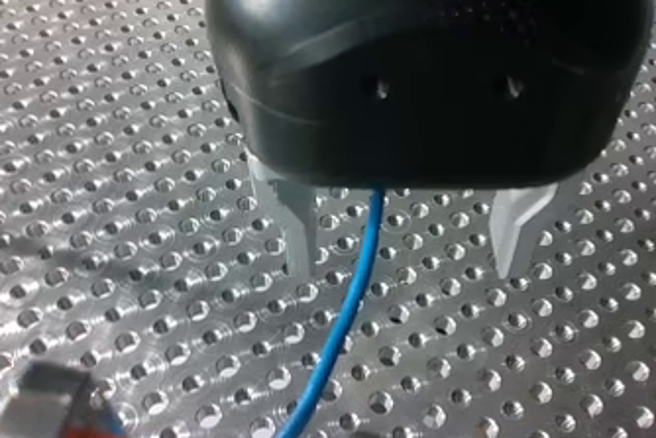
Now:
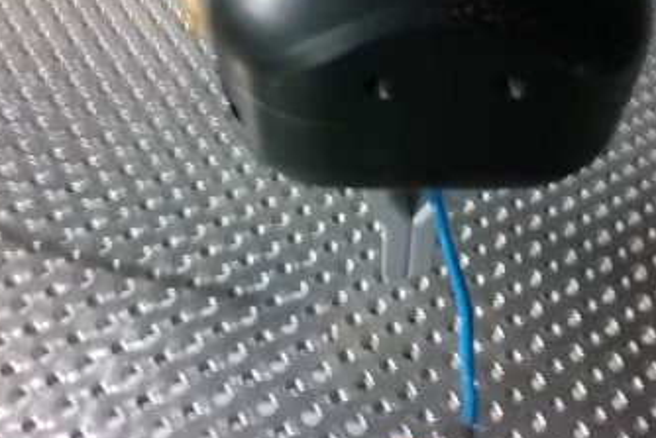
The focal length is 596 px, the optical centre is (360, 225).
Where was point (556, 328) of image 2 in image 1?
[523, 320]
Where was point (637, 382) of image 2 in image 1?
[619, 384]
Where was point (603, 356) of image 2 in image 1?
[579, 352]
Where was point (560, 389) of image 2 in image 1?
[523, 391]
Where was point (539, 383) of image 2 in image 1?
[497, 384]
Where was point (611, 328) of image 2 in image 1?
[591, 321]
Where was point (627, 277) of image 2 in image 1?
[612, 262]
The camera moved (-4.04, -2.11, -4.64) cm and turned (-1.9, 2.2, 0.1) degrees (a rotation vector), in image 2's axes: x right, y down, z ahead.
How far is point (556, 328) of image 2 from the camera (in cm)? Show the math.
In image 1: (523, 320)
Lens distortion: small
With the camera's turn undone = (523, 320) rotated by (1.9, -2.2, -0.1) degrees = (498, 299)
Disparity in x = 498 - 556 = -58 px
Pixels from centre = 498 - 360 = 138 px
Depth = (focal length * move right - pixels from centre * move ahead) / disparity = (596 * (-4.04) - 138 * (-4.64)) / (-58) = (-2407.84 - (-640.32)) / (-58) = -1767.52 / (-58) = 30.5 cm
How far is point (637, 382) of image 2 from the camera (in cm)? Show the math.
In image 1: (619, 384)
Lens distortion: small
With the camera's turn undone = (619, 384) rotated by (1.9, -2.2, -0.1) degrees = (591, 360)
Disparity in x = 591 - 637 = -46 px
Pixels from centre = 591 - 360 = 231 px
Depth = (focal length * move right - pixels from centre * move ahead) / disparity = (596 * (-4.04) - 231 * (-4.64)) / (-46) = (-2407.84 - (-1071.84)) / (-46) = -1336 / (-46) = 29.0 cm
